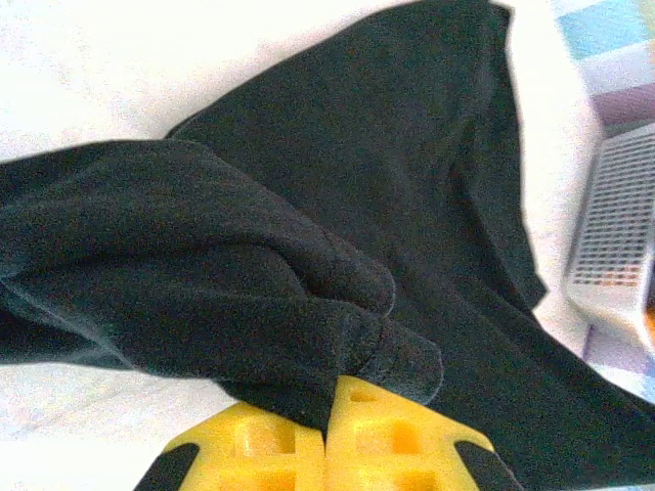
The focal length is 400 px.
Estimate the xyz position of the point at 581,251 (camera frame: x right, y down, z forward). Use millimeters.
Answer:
(396, 6, 606)

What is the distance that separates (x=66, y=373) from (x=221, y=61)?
19.4 centimetres

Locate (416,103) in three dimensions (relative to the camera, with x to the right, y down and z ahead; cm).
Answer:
(8.0, -12.2, 34.1)

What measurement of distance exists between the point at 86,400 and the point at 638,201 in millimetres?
688

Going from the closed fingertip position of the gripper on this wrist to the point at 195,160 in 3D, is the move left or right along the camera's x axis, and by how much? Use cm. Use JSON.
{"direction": "left", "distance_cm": 4.2}

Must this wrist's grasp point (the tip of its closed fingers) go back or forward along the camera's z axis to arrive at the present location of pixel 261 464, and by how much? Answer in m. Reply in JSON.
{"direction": "back", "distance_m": 0.034}

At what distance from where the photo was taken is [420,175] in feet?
1.149

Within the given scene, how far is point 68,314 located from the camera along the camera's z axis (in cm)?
8.8

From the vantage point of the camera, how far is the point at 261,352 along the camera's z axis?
0.079 meters

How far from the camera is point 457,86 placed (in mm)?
378

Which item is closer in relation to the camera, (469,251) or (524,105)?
(469,251)

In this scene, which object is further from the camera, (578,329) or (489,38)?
(578,329)

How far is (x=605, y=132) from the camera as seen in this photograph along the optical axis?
69.7 cm

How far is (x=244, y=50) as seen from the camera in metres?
0.251

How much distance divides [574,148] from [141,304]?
0.691m

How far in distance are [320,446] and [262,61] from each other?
0.252 meters

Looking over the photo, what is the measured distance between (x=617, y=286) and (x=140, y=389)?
594 millimetres

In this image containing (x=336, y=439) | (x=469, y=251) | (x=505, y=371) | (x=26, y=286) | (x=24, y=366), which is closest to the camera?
(x=336, y=439)

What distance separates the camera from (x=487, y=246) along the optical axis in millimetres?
391

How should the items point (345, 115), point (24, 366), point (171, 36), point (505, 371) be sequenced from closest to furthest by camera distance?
point (24, 366), point (171, 36), point (345, 115), point (505, 371)

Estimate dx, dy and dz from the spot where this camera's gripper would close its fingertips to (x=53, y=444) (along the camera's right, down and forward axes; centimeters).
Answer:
(-13.6, 6.4, 10.7)

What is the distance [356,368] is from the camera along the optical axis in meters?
0.094

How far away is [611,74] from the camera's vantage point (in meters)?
0.607

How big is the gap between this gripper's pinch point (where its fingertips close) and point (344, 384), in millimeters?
11

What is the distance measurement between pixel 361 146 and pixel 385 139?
0.028 m

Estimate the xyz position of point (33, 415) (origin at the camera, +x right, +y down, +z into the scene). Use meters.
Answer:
(-0.141, 0.083, 0.194)
